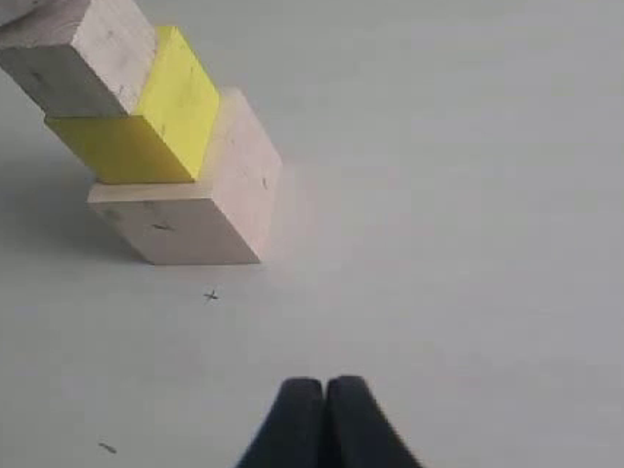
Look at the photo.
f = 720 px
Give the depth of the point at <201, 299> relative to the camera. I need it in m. Approx. 0.455 meters.
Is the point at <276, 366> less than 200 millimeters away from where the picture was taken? Nope.
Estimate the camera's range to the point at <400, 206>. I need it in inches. Approx. 17.4 inches.
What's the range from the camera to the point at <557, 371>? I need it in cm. Approx. 36.4 centimeters.
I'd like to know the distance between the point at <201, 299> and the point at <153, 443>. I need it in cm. Approx. 9.1 centimeters.
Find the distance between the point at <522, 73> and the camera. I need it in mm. Approx. 465 millimeters.
